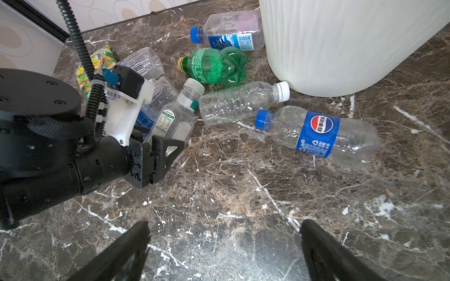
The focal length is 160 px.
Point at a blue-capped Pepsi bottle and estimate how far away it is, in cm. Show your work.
Pixel: (343, 141)
Endpoints: (313, 154), (321, 114)
Size in the image = √((321 - 313)² + (154 - 114)²) = 41 px
Real size ≈ 5.3 cm
Distance from the camera = focal length × real size / size in the image = 160 × 5.3 / 41 = 20.7 cm
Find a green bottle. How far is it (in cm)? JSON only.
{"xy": [213, 65], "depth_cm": 28.4}
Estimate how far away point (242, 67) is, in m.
0.288
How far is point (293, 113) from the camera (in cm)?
23.0
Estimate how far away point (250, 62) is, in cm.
33.2
